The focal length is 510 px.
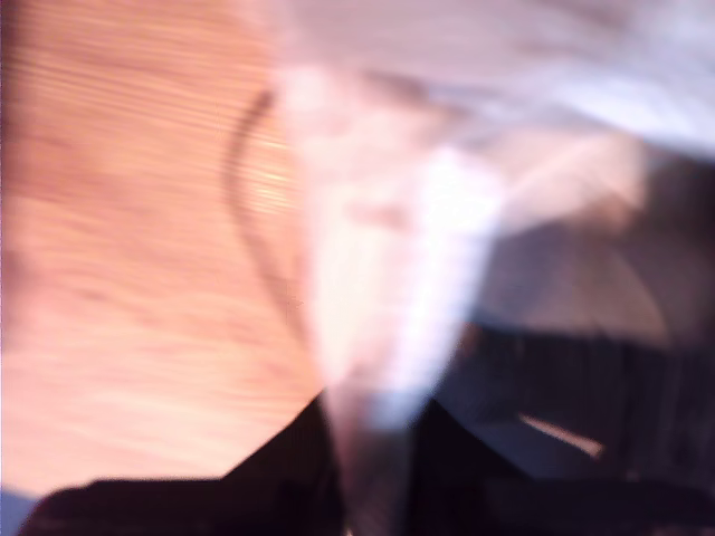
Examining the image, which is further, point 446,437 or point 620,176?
point 620,176

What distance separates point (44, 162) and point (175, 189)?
44 millimetres

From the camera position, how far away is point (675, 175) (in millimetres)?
128

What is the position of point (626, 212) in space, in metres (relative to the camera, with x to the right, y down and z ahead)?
(0.068, -0.014, 0.132)

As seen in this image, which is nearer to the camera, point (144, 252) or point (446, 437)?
point (446, 437)

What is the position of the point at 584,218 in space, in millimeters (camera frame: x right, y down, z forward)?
(58, -13, 134)

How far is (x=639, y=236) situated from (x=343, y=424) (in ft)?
0.305

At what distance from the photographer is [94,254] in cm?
17.0

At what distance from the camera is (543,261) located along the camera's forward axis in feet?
0.459

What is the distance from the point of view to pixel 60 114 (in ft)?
0.507

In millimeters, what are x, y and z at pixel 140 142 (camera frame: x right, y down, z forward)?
(-67, -38, 154)

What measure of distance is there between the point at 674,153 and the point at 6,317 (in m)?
0.219

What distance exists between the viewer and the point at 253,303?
0.167m

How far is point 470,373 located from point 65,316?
0.462 ft

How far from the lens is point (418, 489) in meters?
0.088

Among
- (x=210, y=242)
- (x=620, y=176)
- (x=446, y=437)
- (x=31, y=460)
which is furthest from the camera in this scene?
(x=31, y=460)

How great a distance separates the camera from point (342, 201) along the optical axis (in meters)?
0.149

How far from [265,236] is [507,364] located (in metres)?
0.083

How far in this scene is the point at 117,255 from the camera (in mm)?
168

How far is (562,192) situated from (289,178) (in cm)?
7.6

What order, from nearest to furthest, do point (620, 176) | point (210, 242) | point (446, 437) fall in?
1. point (446, 437)
2. point (620, 176)
3. point (210, 242)

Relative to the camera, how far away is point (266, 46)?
0.139m

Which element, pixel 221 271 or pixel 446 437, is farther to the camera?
pixel 221 271
